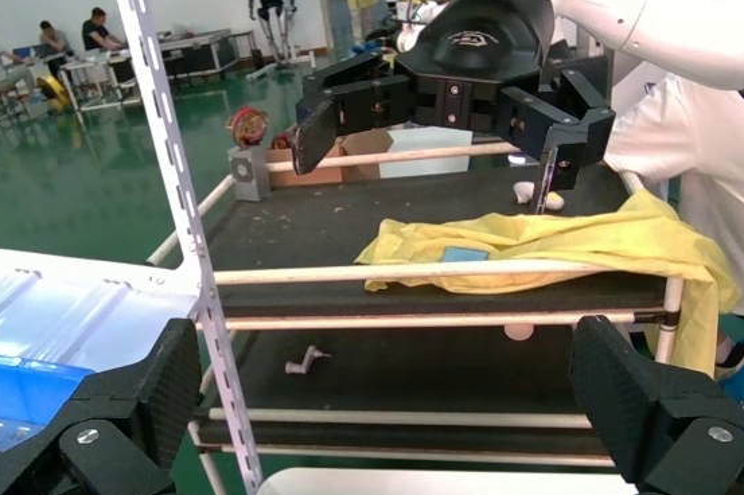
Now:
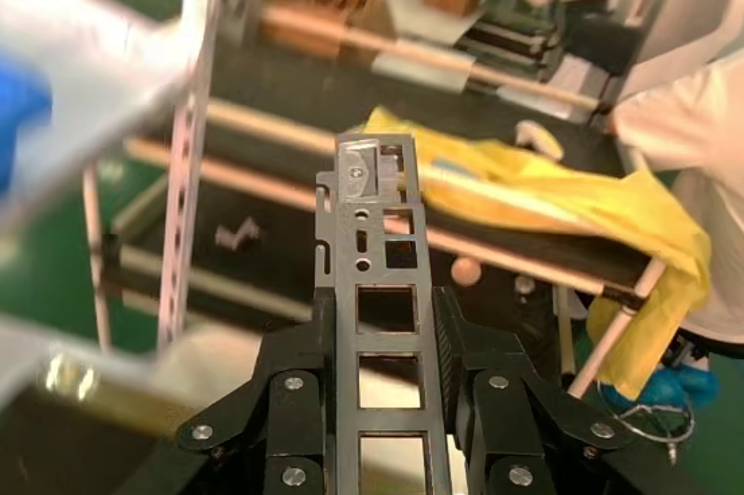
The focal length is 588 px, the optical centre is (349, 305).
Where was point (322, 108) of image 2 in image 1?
[337, 235]
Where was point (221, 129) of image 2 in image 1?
[256, 287]
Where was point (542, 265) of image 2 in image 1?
[571, 313]
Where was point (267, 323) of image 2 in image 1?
[349, 432]
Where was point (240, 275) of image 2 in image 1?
[313, 404]
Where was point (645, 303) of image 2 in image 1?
[679, 316]
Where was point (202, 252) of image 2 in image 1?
[276, 386]
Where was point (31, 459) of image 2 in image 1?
out of view
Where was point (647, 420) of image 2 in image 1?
out of view
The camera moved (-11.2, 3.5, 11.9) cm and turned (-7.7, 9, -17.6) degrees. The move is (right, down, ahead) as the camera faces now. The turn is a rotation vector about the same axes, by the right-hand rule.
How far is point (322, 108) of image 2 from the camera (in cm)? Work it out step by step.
In image 1: (337, 235)
Lens distortion: small
Without the rotation = (337, 235) rotated by (7.7, -9, 17.6) degrees = (279, 138)
Shift in x = 279 - 322 = -43 px
Pixels from centre = 279 - 349 = -70 px
Depth = (focal length · move right - pixels from centre · move ahead) / shift = (588 · (-11.2) - (-70) · 11.9) / (-43) = (-6585.6 - (-833)) / (-43) = -5752.6 / (-43) = 133.8 cm
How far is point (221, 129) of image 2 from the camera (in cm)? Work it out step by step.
In image 1: (256, 287)
Lens distortion: small
Without the rotation = (256, 287) rotated by (7.7, -9, 17.6) degrees = (180, 162)
Shift in x = 180 - 221 = -41 px
Pixels from centre = 180 - 349 = -169 px
Depth = (focal length · move right - pixels from centre · move ahead) / shift = (588 · (-11.2) - (-169) · 11.9) / (-41) = (-6585.6 - (-2011.1)) / (-41) = -4574.5 / (-41) = 111.6 cm
